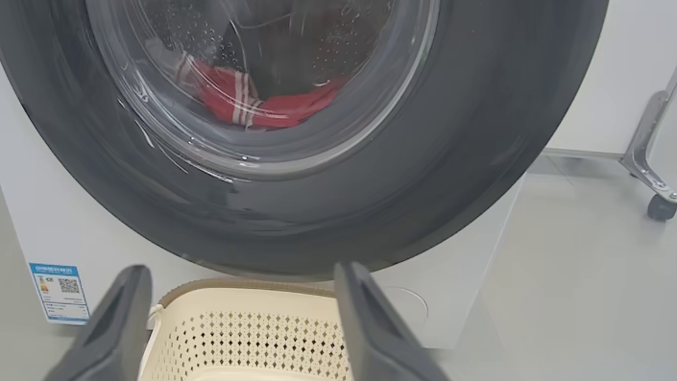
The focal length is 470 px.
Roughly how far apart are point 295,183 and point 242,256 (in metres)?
0.09

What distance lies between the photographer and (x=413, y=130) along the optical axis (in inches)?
17.82

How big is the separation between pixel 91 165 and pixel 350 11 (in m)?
0.29

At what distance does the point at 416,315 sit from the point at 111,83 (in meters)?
0.45

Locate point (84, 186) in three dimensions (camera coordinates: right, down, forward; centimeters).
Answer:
(-25.4, -0.5, 43.8)

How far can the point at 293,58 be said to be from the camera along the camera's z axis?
0.52 meters

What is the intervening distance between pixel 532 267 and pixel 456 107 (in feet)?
1.97

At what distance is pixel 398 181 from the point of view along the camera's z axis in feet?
1.52

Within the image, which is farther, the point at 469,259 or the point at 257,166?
the point at 469,259

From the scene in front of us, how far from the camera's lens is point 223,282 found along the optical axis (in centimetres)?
54.7

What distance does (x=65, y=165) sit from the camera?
43.0cm

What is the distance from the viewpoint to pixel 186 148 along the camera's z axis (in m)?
0.46

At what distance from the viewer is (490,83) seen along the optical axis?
16.90 inches

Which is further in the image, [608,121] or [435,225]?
[608,121]

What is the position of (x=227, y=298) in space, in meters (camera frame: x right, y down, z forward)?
(-0.132, 0.132, 0.554)

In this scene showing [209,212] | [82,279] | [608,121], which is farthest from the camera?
[608,121]

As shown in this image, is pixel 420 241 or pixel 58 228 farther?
pixel 58 228

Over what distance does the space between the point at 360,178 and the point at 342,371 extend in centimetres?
26.8

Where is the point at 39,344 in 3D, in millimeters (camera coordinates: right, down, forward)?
(-415, 216, 580)

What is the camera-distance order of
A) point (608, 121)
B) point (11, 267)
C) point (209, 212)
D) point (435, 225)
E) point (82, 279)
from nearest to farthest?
point (435, 225)
point (209, 212)
point (82, 279)
point (11, 267)
point (608, 121)

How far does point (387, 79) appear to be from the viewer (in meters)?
0.47

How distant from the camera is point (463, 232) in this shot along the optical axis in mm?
560

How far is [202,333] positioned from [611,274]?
0.77 metres
